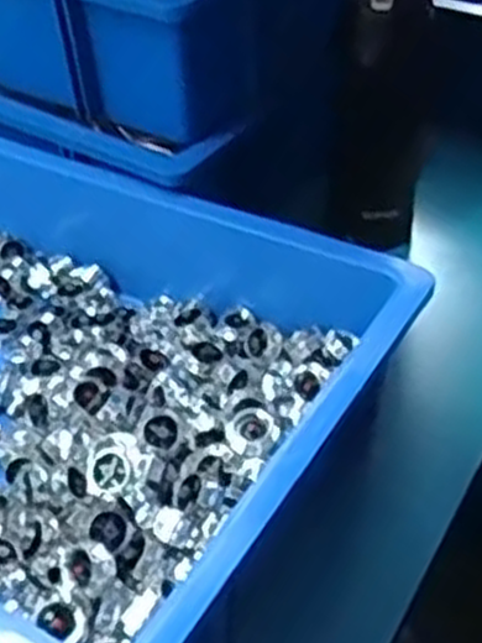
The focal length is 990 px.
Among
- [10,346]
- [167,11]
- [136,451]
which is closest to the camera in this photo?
[136,451]

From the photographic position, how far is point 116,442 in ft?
1.666

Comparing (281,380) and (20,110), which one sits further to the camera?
(20,110)

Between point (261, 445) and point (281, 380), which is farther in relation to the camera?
point (281, 380)

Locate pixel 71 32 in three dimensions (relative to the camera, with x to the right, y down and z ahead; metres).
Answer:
(-0.106, -0.181, 0.610)

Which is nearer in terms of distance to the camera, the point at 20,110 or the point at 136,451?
the point at 136,451

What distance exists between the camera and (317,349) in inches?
23.42

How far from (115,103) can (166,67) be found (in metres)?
0.061

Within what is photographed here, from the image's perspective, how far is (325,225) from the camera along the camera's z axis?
0.801 m

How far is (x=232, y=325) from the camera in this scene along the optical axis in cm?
62.5

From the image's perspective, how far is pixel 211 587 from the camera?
0.405m

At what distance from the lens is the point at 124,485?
48.5 cm

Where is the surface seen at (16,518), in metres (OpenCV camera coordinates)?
(-0.113, 0.100, 0.499)

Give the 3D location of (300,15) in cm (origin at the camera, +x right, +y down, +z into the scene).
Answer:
(4.0, -20.4, 65.7)

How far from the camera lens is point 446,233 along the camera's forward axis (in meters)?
0.819

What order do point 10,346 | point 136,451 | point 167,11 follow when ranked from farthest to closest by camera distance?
point 10,346, point 167,11, point 136,451

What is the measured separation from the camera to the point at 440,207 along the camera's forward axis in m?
0.814

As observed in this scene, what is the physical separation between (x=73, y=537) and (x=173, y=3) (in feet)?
0.975

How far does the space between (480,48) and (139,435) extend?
435 mm

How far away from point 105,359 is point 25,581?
0.166 meters

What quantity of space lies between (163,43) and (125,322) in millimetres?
177

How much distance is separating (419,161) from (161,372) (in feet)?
0.983

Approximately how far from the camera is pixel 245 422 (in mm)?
512
